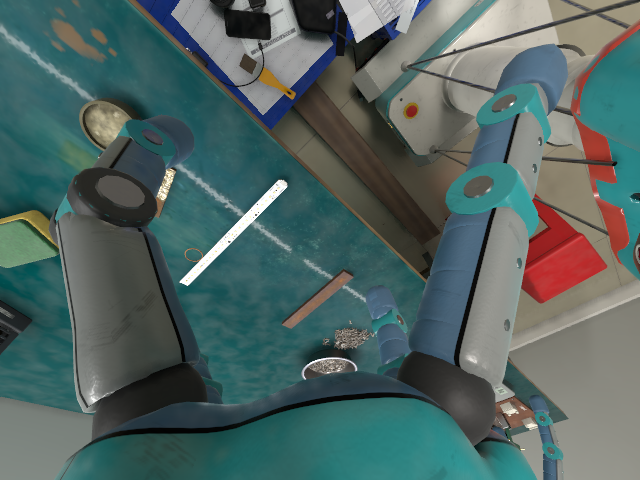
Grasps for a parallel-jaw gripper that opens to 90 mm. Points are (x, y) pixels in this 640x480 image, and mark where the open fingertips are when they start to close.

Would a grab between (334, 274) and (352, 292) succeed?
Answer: No

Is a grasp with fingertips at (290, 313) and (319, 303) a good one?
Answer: No

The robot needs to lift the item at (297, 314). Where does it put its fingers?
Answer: [[305, 295], [324, 305]]

